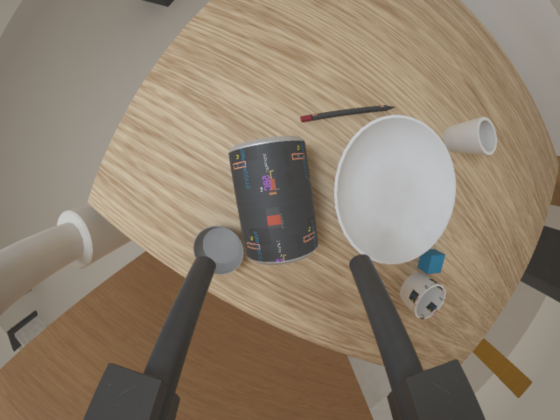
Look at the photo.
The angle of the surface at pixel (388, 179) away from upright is 90°.
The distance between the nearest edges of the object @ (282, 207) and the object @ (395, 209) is 2 cm.
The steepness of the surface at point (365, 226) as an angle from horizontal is 35°.
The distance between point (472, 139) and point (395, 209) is 14 cm.
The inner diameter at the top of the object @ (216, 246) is 6 cm.
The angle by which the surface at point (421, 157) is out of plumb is 52°.
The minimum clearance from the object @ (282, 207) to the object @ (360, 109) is 3 cm.
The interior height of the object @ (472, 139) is 7 cm.
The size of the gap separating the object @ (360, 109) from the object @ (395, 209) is 3 cm.
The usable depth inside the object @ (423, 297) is 4 cm.
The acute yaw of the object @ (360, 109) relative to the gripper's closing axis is 12°.
